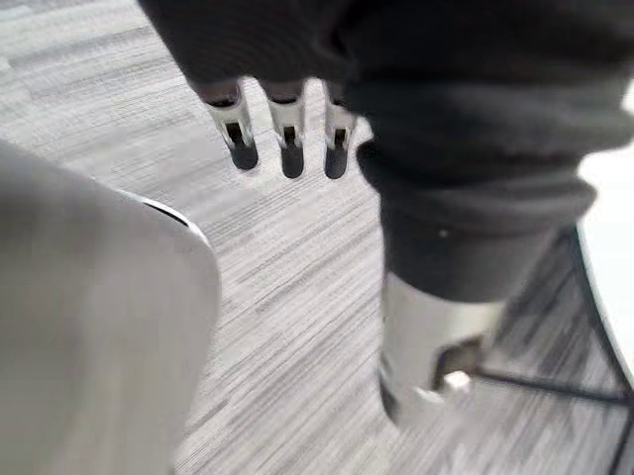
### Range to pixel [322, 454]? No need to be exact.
22 inches

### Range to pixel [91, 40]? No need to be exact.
20 inches

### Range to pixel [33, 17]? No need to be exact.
19 inches

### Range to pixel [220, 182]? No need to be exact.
22 inches

